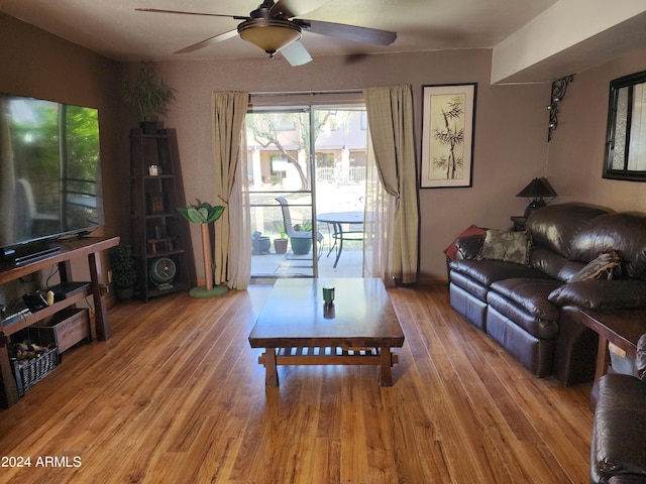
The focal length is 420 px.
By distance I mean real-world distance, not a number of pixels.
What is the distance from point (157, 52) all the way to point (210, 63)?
56 centimetres

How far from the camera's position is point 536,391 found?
2666mm

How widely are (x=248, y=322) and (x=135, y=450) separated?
184 cm

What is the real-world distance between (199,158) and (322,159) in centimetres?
143

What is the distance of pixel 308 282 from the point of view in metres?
3.74

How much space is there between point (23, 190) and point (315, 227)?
295 centimetres

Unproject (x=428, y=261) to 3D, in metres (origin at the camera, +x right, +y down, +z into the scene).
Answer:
(1.24, 0.23, 4.98)

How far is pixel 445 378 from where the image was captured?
9.36ft

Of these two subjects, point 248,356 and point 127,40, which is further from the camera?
point 127,40

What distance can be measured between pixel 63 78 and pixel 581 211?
185 inches

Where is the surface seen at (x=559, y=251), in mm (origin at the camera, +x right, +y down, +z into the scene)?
(1995, 81, 3580)

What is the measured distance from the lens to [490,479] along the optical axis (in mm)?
1943

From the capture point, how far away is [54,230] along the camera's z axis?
10.4 ft

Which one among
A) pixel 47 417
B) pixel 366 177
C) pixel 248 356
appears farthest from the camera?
pixel 366 177

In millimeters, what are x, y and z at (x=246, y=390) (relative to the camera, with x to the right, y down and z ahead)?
(-494, 965, 2752)

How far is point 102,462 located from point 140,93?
3.70 metres

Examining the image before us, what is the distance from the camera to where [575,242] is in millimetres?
3377

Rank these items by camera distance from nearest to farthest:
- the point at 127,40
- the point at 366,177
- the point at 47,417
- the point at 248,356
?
1. the point at 47,417
2. the point at 248,356
3. the point at 127,40
4. the point at 366,177

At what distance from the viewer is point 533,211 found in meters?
4.25

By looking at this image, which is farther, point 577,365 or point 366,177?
point 366,177

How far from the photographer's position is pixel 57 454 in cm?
217

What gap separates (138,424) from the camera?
2414mm

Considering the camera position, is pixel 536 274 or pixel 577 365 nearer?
pixel 577 365
